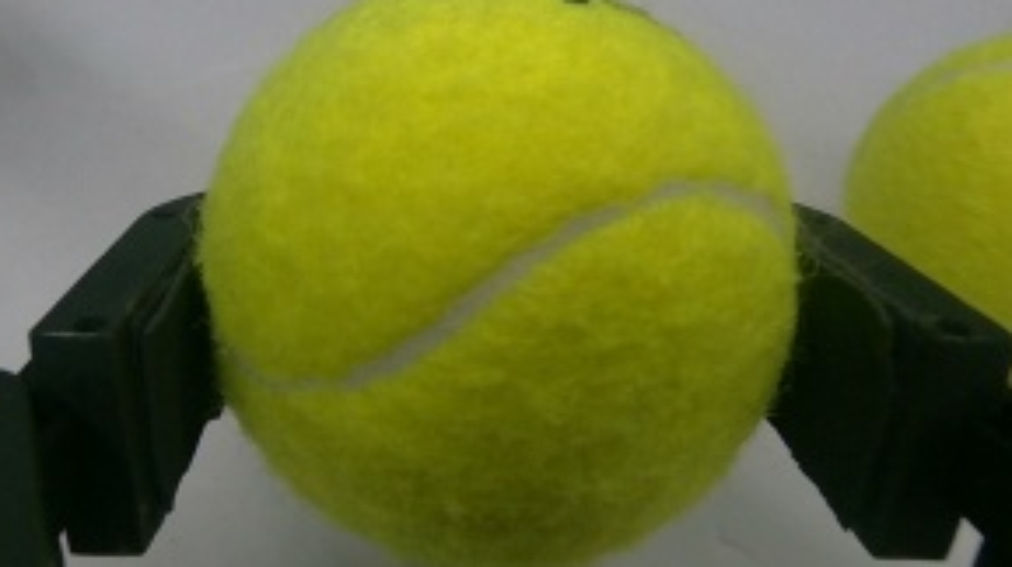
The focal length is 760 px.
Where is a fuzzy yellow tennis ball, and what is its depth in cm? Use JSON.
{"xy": [495, 246], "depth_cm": 5.3}
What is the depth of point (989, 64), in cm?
13.1
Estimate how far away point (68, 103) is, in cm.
21.6
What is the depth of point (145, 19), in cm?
24.8
